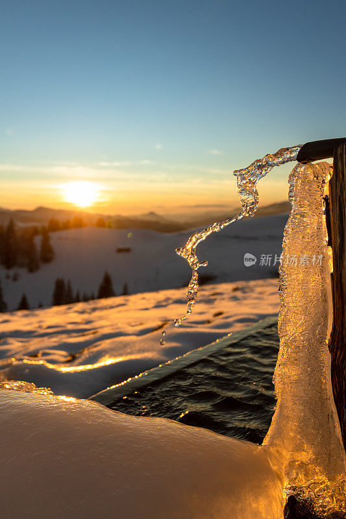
Operator: Taking depth into account, what's the distance between pixel (296,230) and the large icicle at pixel (306,351), in centimetres? Number only.
Robot: 24.5
Operator: What depth would a depth sensor at the camera report for the large icicle at pixel (306,351), in centimetres? Number only.
Robot: 91.5
Operator: As seen in the photo, which lies farther from the camera: pixel (296,230) or pixel (341,268)?
Robot: pixel (296,230)
Operator: Report the point-to-point distance between pixel (341,268) and the flowing water at pixel (247,209). [centimetres] Number only.
Robot: 26.9
